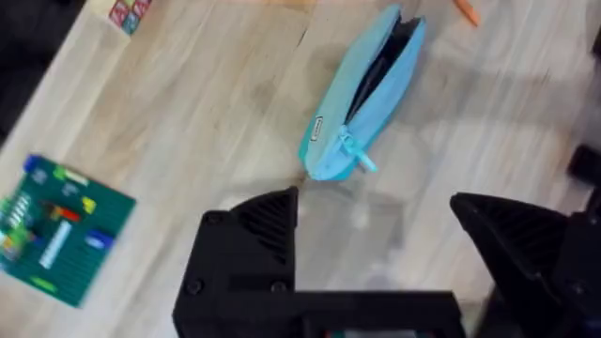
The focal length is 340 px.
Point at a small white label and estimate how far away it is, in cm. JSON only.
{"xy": [47, 261], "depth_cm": 45.7}
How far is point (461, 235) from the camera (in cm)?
46.1
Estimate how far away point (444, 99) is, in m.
0.481
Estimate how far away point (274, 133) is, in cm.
47.9
